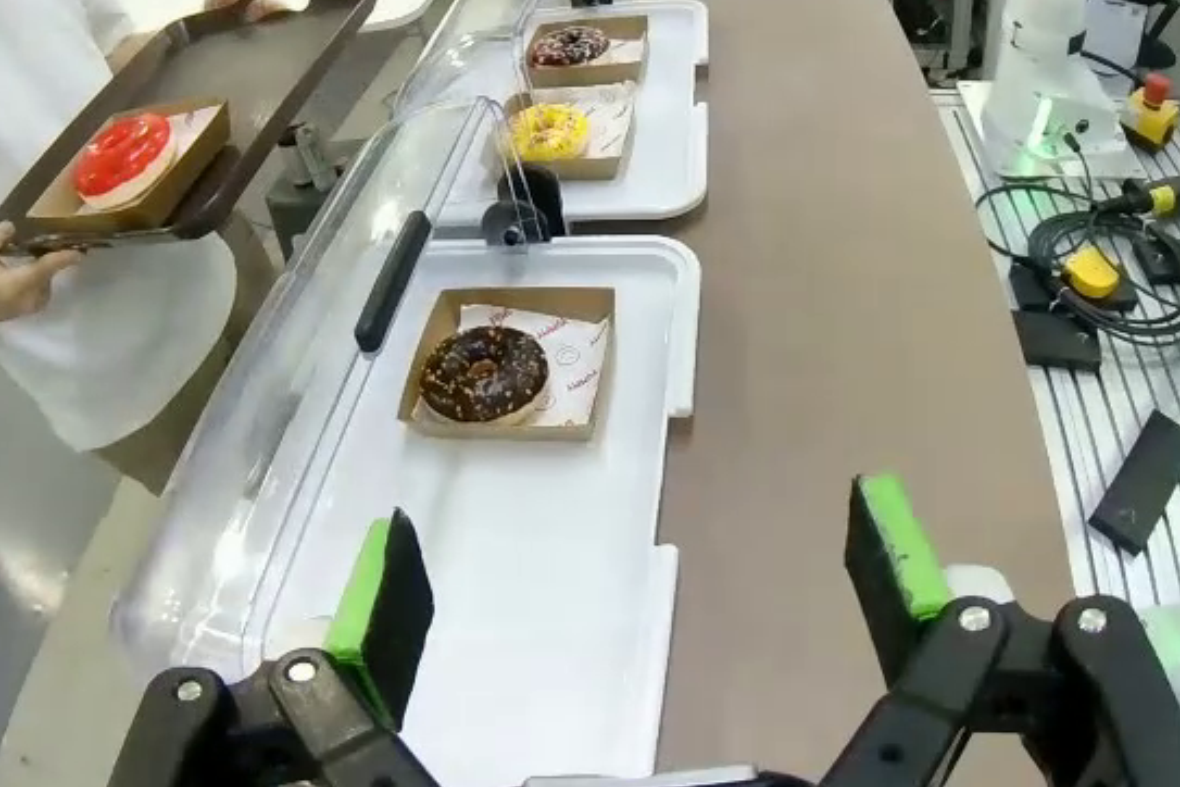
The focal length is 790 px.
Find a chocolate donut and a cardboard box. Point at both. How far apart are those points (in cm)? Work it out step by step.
Chocolate donut: at (485, 372), depth: about 55.6 cm
Cardboard box: at (581, 305), depth: about 60.6 cm
Difference in the image plane: about 8.3 cm
Depth difference = 60.6 - 55.6 = 5.0 cm
Straight-line distance = sqrt(difference in the image plane^2 + depth difference^2) = sqrt(8.3^2 + 5.0^2) = 9.7 cm
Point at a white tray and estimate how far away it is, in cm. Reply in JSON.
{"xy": [544, 670], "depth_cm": 41.6}
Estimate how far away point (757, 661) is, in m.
0.406
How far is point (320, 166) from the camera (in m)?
1.676
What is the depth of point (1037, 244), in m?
0.783
